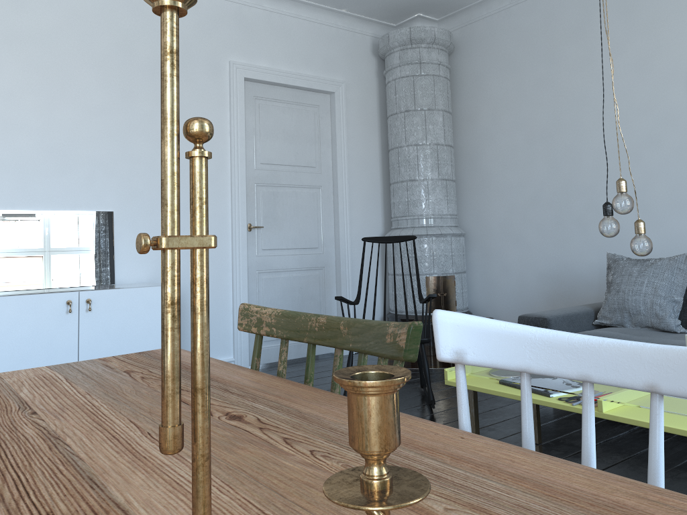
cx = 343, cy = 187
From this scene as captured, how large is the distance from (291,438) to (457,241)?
4.67m

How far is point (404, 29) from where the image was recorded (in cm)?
533

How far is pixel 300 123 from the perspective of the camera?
522 centimetres

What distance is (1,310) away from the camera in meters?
3.17

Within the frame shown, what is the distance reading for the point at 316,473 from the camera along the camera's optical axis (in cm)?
55

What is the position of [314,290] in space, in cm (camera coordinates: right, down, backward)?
(-25, 89, -513)

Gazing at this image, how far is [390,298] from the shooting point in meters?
5.36

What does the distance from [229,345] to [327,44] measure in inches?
109

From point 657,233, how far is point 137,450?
4231 mm

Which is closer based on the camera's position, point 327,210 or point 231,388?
point 231,388

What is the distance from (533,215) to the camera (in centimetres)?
492

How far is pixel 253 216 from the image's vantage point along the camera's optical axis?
484 centimetres

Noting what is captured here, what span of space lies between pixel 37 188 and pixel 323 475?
152 inches

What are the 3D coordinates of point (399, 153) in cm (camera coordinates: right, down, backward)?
(51, -31, -533)

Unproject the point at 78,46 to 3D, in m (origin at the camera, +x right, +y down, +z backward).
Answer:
(-1.84, -0.98, -4.10)

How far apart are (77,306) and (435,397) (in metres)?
2.19

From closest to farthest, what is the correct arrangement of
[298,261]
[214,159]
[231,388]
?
[231,388] < [214,159] < [298,261]

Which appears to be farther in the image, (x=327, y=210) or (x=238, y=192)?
(x=327, y=210)

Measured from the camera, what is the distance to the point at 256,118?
4968 mm

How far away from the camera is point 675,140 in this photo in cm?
404

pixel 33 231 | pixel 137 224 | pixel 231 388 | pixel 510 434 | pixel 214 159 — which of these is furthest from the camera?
pixel 214 159

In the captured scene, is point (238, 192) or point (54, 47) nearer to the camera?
point (54, 47)

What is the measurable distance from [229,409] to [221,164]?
13.1ft
